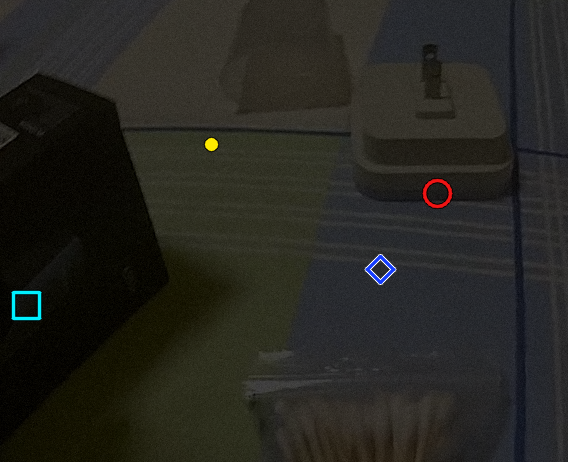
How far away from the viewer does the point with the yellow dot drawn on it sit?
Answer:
Depth: 28.5 cm.
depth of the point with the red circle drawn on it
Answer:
Roughly 24.1 cm from the viewpoint.
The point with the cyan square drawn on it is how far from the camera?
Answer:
Maybe 17.0 cm.
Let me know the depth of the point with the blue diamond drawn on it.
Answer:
Depth: 22.2 cm.
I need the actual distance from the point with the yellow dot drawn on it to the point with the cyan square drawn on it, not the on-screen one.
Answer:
approx 13.6 cm
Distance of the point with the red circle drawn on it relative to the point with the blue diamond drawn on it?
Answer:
Approximately 4.3 cm.
